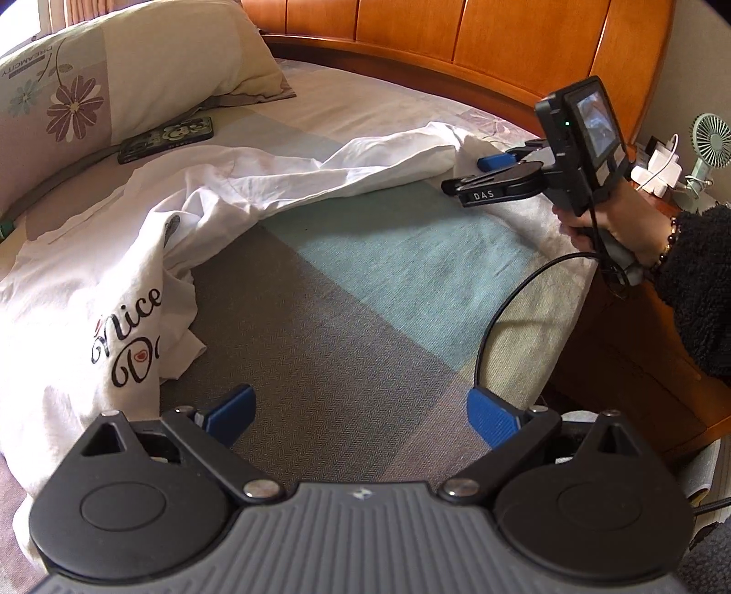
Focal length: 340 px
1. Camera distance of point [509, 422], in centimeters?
The range from the camera to point [509, 422] is 10.2 cm.
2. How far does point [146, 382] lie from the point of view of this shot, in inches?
The distance between the lens and point [146, 382] is 6.5 in.
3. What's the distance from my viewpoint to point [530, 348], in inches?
The z-distance from the camera to point [530, 348] is 10.0 in.
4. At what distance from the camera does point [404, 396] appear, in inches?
The distance from the camera to point [404, 396] is 8.8 in.
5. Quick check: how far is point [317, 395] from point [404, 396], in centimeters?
The real-world distance between point [317, 395] and point [404, 396] is approximately 5.8 cm.
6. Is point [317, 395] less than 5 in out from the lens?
No
